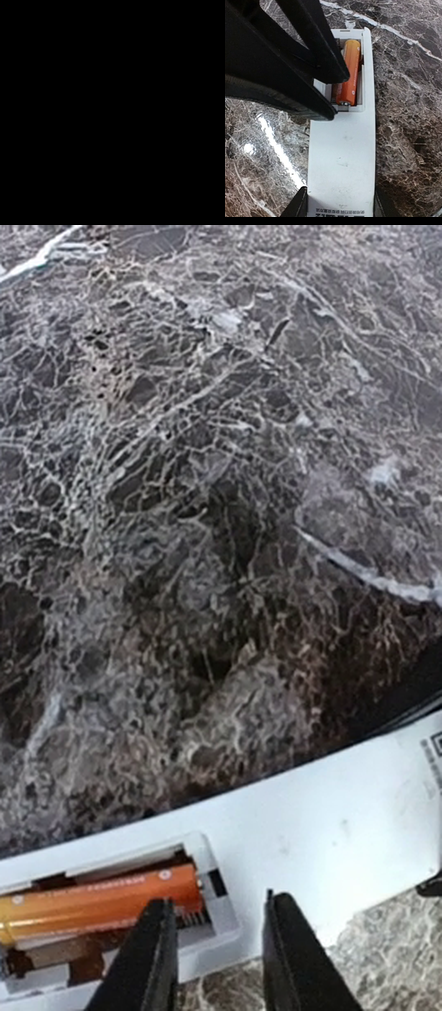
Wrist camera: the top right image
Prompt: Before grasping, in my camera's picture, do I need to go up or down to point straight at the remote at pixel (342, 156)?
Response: up

